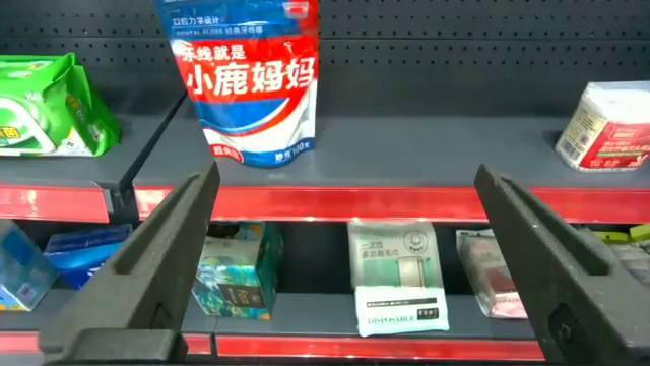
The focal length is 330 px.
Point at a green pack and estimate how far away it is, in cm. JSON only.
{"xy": [46, 102], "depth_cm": 37.2}
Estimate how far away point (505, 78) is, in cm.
56.0
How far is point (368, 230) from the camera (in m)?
0.70
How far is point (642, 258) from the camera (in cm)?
74.2
